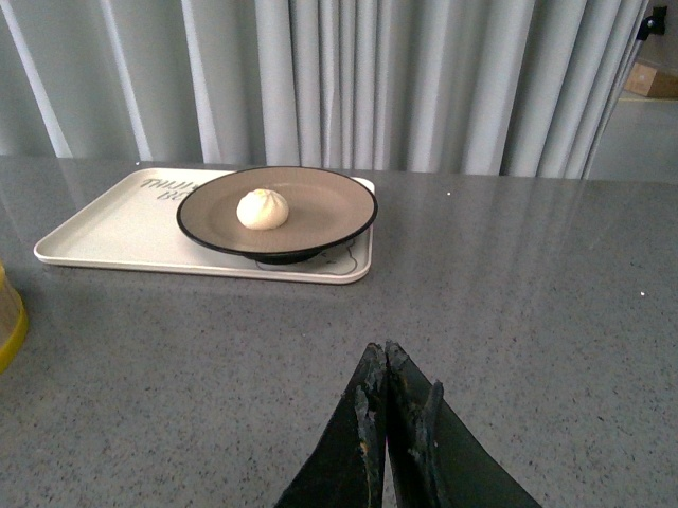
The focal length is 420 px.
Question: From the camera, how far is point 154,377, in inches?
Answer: Approximately 13.0 inches.

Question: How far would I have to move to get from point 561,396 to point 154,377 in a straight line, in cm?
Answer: Around 31.5 centimetres, point to point.

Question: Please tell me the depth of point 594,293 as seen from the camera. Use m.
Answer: 0.428 metres or so.

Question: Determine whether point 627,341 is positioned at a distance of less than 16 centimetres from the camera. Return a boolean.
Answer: False

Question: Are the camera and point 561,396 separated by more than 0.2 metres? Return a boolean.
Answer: True

